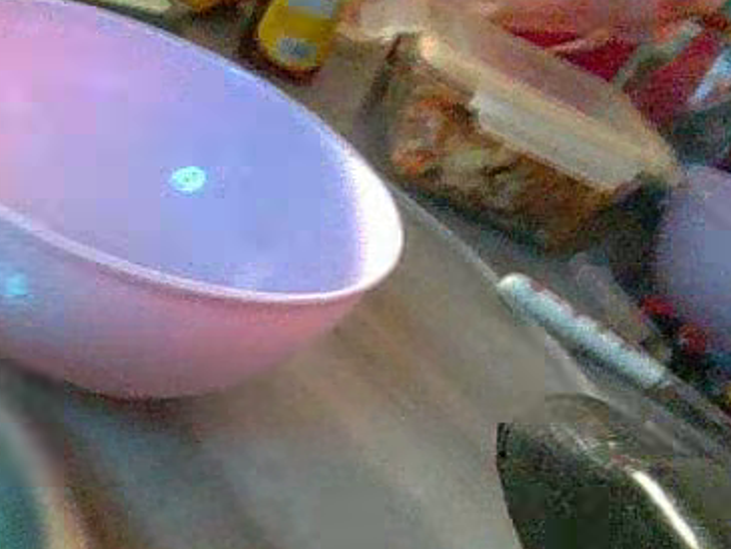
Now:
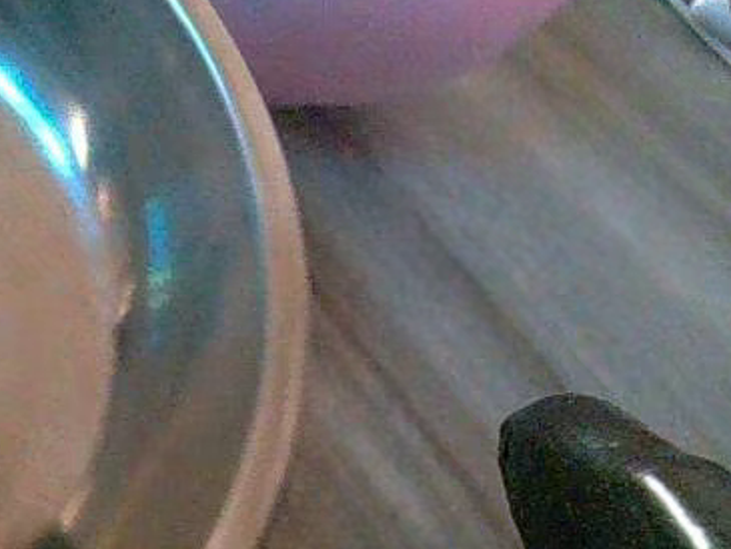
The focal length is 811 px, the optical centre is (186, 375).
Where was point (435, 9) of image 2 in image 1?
[209, 346]
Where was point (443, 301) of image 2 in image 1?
out of view
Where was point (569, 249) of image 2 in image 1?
[367, 517]
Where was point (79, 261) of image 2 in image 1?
out of view
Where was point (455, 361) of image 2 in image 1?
out of view
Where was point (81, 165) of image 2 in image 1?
out of view
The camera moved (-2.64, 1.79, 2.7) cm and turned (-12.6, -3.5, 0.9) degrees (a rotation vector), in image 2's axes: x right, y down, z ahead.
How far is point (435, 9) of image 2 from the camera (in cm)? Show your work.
In image 1: (209, 346)
Lens distortion: small
With the camera's turn undone = (209, 346) rotated by (12.6, 3.5, -0.9) degrees = (259, 162)
Disparity in x = 259 - 435 = -176 px
Pixels from centre = 259 - 186 = 73 px
Depth = (focal length * move right - pixels from centre * move ahead) / disparity = (811 * (-2.64) - 73 * 2.7) / (-176) = (-2141.04 - 197.1) / (-176) = -2338.14 / (-176) = 13.3 cm
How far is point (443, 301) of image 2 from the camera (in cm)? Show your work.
In image 1: out of view, so can't triangulate
Estimated depth ~ 15.6 cm
